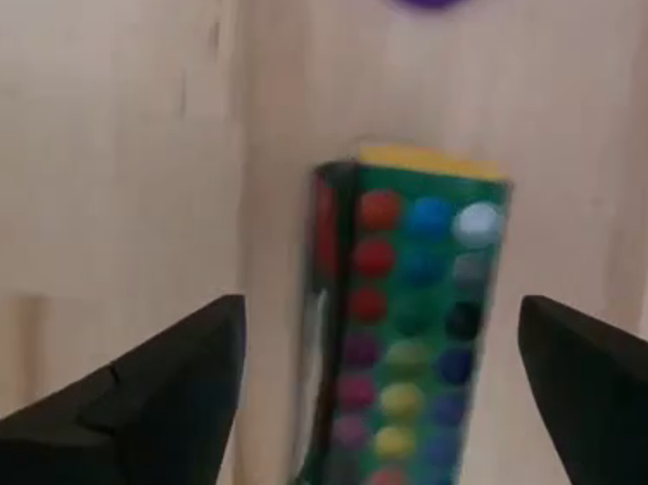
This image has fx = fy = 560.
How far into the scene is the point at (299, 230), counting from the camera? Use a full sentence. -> The camera's distance to the point at (299, 230) comes out to 193 millimeters.
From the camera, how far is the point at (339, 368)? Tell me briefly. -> The point at (339, 368) sits 97 millimeters from the camera.
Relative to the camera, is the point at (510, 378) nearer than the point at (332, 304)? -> No
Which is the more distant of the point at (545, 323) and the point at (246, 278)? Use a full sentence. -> Comparing the point at (246, 278) and the point at (545, 323), the more distant object is the point at (246, 278).
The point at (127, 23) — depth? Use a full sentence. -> The camera's distance to the point at (127, 23) comes out to 182 millimeters.
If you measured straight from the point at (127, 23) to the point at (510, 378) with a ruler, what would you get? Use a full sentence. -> The 3D distance between the point at (127, 23) and the point at (510, 378) comes to 179 millimeters.
